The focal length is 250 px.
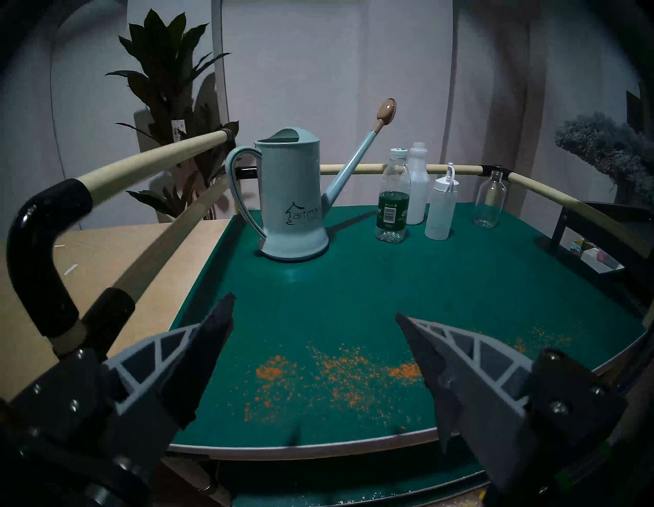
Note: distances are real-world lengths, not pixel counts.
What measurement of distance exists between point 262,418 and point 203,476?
7.98 inches

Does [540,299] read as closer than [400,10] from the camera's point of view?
Yes

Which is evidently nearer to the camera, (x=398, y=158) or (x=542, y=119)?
(x=398, y=158)

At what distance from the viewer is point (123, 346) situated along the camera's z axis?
0.307m

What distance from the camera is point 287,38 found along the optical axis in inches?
49.51

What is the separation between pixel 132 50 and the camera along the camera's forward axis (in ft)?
2.651

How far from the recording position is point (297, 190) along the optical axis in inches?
16.09

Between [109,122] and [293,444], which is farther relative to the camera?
[109,122]

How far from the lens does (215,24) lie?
108.0cm

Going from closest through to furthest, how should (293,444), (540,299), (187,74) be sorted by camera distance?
(293,444), (540,299), (187,74)

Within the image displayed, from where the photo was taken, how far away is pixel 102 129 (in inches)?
51.60

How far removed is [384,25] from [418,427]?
1.659 m

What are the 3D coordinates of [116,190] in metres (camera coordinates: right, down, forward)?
(-0.176, -0.052, 0.188)

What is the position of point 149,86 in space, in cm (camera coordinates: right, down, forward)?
(-76.8, -73.8, 93.7)

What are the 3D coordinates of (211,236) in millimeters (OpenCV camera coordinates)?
(-275, -38, 604)

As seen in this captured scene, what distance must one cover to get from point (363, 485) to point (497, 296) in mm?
400

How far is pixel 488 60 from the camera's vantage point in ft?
4.591

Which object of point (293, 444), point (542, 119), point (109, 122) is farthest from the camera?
point (542, 119)

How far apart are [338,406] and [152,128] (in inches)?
59.40

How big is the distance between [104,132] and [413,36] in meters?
1.947

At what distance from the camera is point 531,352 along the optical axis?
26.6cm

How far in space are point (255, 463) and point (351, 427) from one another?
34.6cm

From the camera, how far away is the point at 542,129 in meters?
1.452
